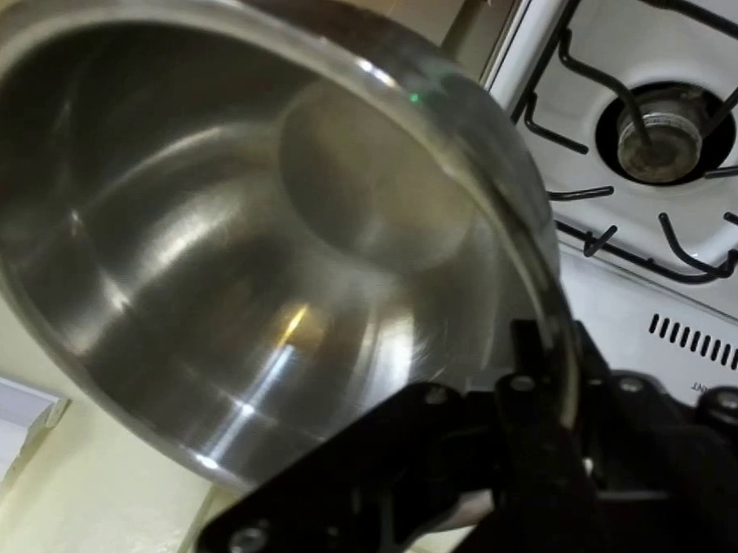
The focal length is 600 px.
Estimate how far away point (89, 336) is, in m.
0.182
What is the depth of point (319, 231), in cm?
21.1
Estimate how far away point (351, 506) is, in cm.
9.2
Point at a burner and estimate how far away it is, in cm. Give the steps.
Location: (673, 161)
Edge pixels: (596, 133), (735, 133)
Size in the image = 735 - 596 = 139 px
Real size ≈ 9.9 cm
Distance from the camera = focal length * real size / size in the image = 600 * 9.9 / 139 = 42.7 cm
